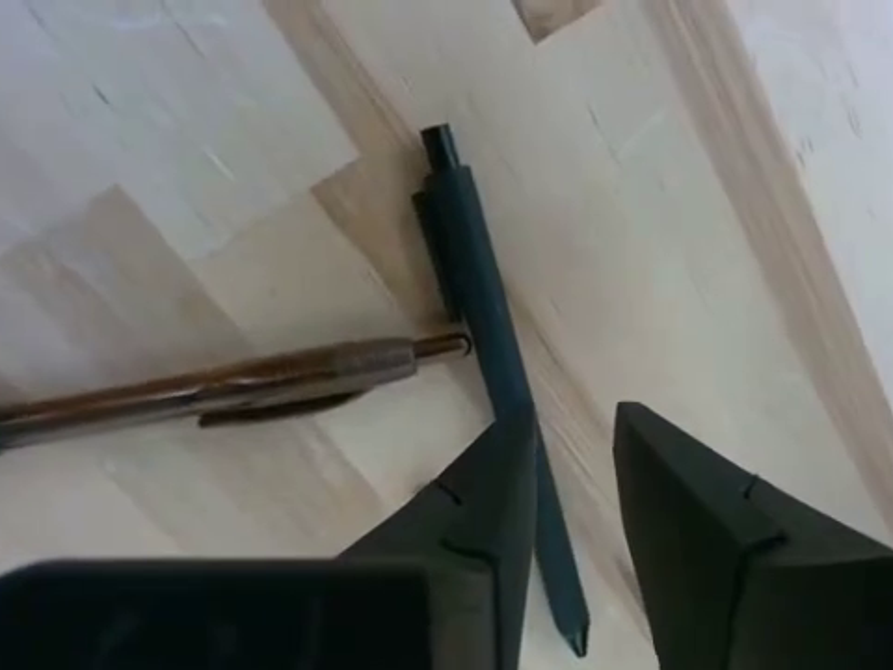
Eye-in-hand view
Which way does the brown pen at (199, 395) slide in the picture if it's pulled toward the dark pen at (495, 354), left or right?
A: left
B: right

B

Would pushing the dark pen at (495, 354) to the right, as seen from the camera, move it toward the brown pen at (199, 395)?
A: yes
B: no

B

